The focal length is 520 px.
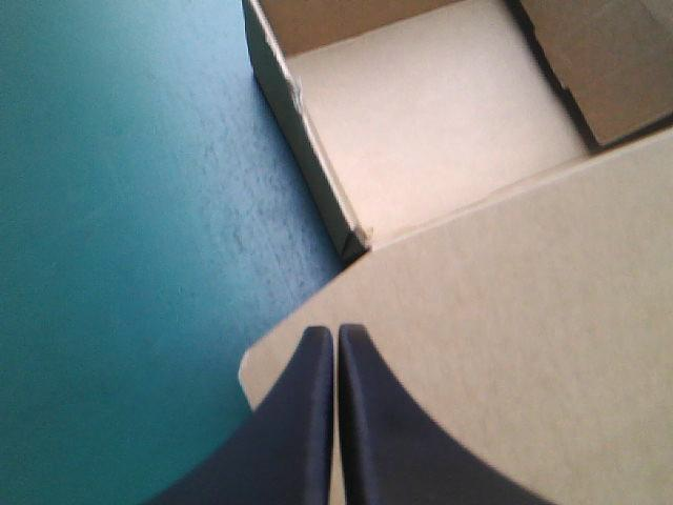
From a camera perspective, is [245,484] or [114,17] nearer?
[245,484]

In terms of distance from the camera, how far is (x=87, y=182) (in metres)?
0.40

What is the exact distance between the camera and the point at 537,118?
0.45m

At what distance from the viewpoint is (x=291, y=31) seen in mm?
411

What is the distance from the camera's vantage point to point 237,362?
1.228 ft

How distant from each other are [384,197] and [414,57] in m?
0.13

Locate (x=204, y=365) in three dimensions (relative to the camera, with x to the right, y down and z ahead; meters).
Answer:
(-0.091, 0.099, 0.371)

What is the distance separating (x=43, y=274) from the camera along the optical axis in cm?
37.4

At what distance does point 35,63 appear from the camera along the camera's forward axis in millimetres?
414

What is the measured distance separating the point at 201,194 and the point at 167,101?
0.270ft

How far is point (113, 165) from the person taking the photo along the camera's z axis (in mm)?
401

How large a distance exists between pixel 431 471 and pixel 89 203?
1.256 feet

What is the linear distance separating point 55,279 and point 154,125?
136 millimetres

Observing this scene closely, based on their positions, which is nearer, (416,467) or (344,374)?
(416,467)

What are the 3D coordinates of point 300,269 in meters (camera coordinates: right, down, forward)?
(-0.024, 0.033, 0.394)

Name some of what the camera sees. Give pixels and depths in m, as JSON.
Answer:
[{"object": "tray", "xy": [421, 115], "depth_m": 0.440}]

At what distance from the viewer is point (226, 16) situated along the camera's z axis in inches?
17.43
